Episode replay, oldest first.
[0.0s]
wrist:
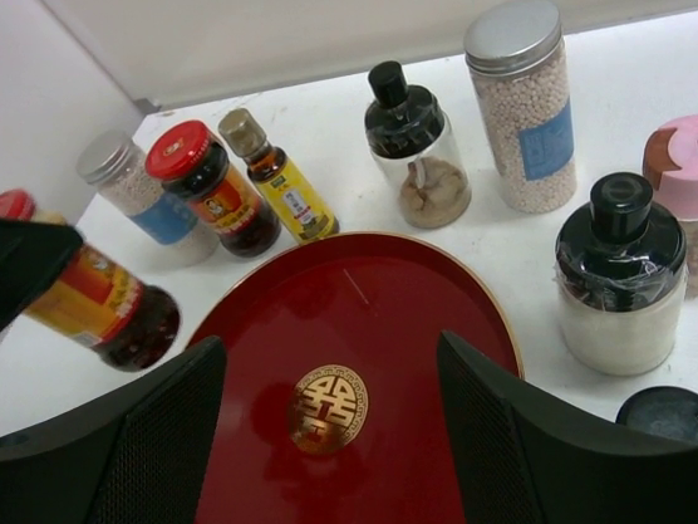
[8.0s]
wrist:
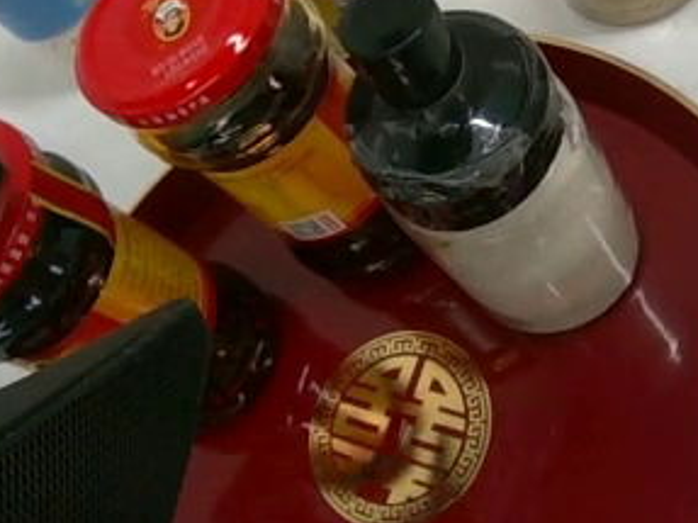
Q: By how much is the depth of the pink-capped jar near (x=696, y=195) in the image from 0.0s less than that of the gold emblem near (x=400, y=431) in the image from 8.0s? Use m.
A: 0.083 metres.
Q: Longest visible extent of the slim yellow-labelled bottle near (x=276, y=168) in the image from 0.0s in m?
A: Around 0.136 metres.
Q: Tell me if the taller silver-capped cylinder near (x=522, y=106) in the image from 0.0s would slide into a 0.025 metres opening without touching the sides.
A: No.
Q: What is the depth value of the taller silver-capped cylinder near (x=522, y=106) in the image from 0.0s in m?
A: Around 0.313 metres.
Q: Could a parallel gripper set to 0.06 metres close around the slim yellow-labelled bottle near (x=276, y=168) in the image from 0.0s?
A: Yes.
